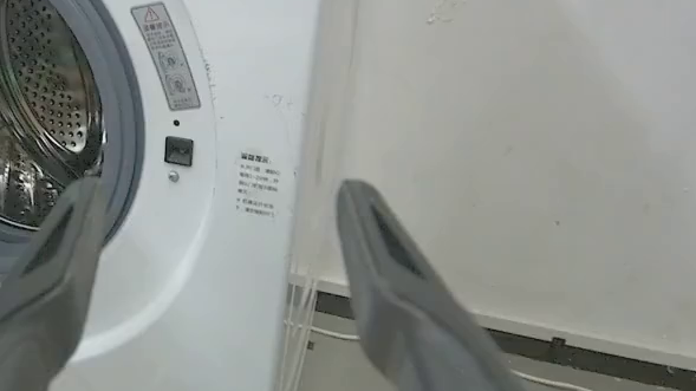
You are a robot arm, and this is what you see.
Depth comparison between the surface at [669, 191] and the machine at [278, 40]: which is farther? surface at [669, 191]
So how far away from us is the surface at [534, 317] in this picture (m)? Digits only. 1.065
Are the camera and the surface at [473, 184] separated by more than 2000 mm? No
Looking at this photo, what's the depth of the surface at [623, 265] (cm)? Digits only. 101.8
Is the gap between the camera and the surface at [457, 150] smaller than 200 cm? Yes
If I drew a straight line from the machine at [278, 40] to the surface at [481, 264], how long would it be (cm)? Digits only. 74.0
